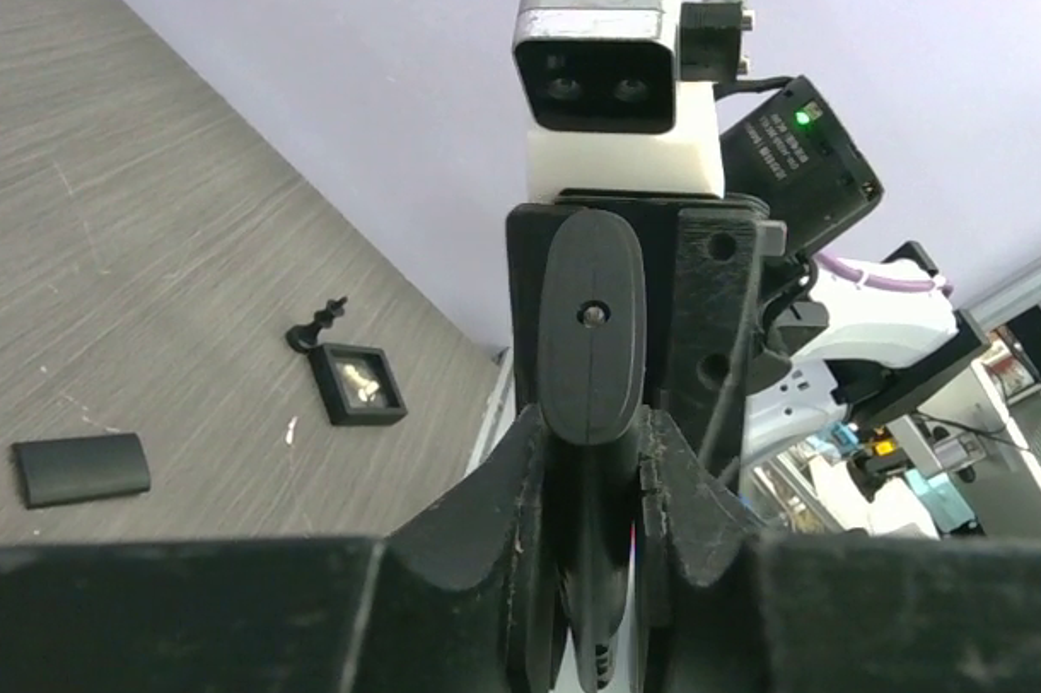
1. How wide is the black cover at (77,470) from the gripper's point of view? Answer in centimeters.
3.5
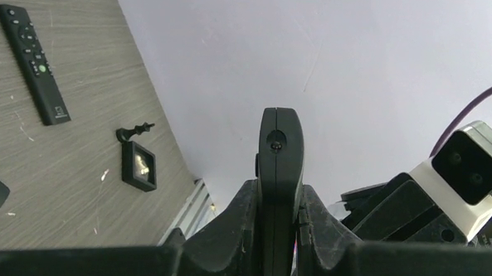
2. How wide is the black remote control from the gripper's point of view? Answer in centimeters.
3.3
